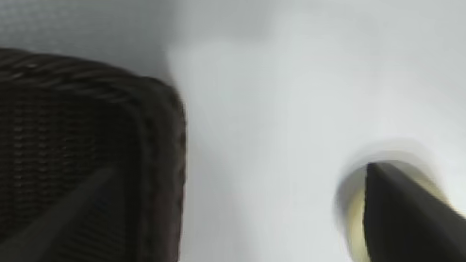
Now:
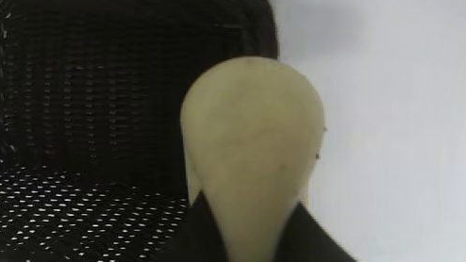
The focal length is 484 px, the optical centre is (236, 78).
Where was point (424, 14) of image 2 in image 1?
[327, 87]
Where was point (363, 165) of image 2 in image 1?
[272, 227]
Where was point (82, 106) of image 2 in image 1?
out of view
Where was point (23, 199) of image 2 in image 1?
out of view
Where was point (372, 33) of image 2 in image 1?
[280, 102]
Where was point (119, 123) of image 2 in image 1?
[30, 182]
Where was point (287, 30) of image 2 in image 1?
[200, 95]
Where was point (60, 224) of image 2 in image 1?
out of view
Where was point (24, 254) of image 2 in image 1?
out of view
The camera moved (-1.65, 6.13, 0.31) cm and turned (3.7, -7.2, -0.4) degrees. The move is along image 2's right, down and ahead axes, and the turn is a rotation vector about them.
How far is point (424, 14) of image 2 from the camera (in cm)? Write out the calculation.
In image 1: (327, 87)
Lens distortion: small
Without the rotation = (327, 87) rotated by (-3.7, 7.2, 0.4) degrees = (392, 120)
Disparity in y = 120 - 14 = 106 px
Pixels from centre = 120 - 78 = 42 px
Depth = (focal length · move down - pixels from centre · move ahead) / disparity = (484 · 6.13 - 42 · 0.31) / 106 = (2966.92 - 13.02) / 106 = 2953.9 / 106 = 27.9 cm
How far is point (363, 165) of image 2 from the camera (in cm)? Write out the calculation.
In image 1: (272, 227)
Lens distortion: small
Without the rotation = (272, 227) rotated by (-3.7, 7.2, 0.4) degrees = (334, 265)
Disparity in y = 265 - 165 = 100 px
Pixels from centre = 265 - 78 = 187 px
Depth = (focal length · move down - pixels from centre · move ahead) / disparity = (484 · 6.13 - 187 · 0.31) / 100 = (2966.92 - 57.97) / 100 = 2908.95 / 100 = 29.1 cm
